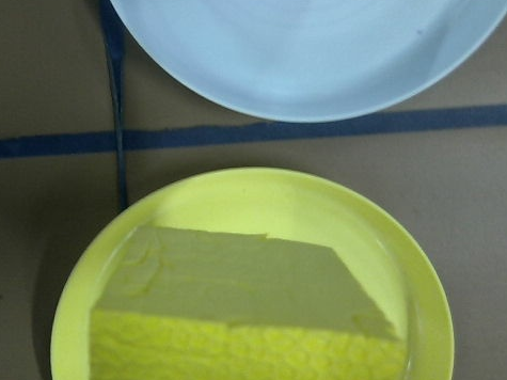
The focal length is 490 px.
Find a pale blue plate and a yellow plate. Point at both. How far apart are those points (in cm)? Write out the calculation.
Pale blue plate: at (343, 46), depth ≈ 21.8 cm
Yellow plate: at (285, 204), depth ≈ 23.2 cm
Difference across the image ≈ 7.4 cm
Depth difference = 23.2 - 21.8 = 1.4 cm
Straight-line distance = √(difference across the image² + depth difference²) = √(7.4² + 1.4²) = 7.5 cm
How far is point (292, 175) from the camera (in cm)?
22.4
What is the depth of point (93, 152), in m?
0.235
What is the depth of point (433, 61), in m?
0.211
